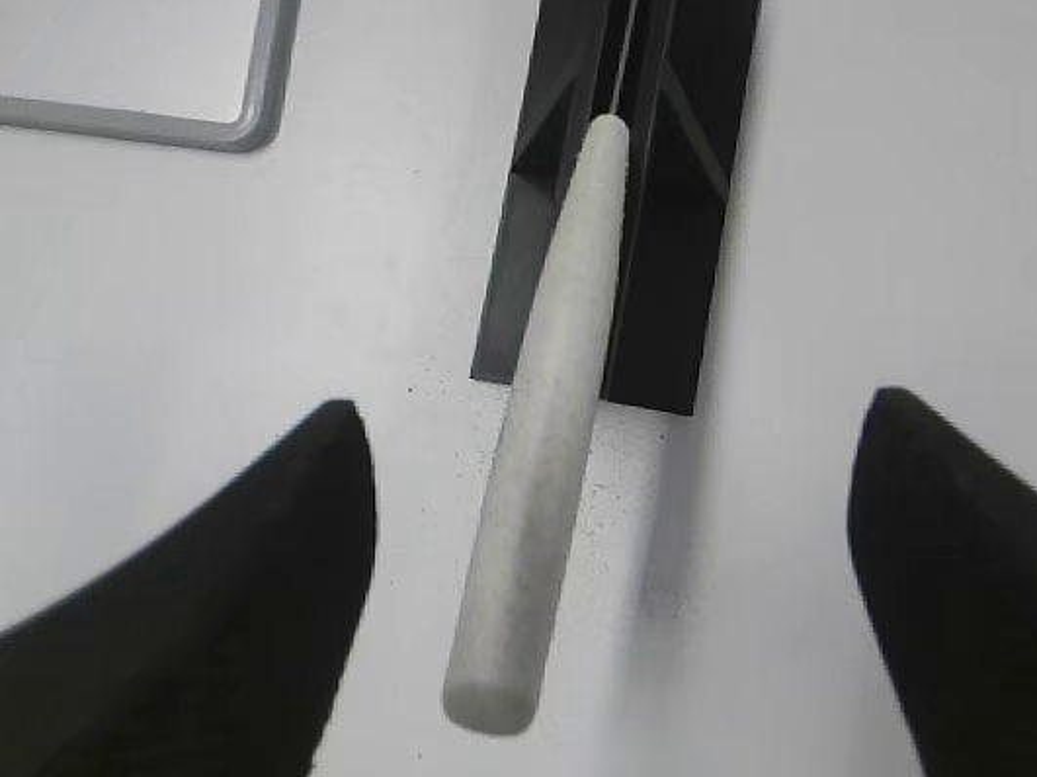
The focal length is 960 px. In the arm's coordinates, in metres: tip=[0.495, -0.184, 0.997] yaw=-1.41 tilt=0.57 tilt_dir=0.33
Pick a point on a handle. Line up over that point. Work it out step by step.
Handle: at (549, 426)
Going straight down, the gripper lands at: (674, 425)
Offset right in the picture ≈ -0.020 m
Offset up in the picture ≈ 0.004 m
Picture right, in the arm's axes = (cos(yaw), sin(yaw)) = (cos(-1.41), sin(-1.41)) = (0.160, -0.987)
Picture up, in the arm's axes = (-sin(yaw), cos(yaw)) = (0.987, 0.160)
Move = offset right × picture right + offset up × picture up = -0.020 × (0.160, -0.987) + 0.004 × (0.987, 0.160) = (0.001, 0.020) m
Goal = tip + move = (0.495, -0.184) + (0.001, 0.020) = (0.496, -0.164) m
Length of the move = √(0.001² + 0.020²) = 0.02002 m
Already lined up (within 0.02 m)? 0.02002 ≥ 0.02, so no
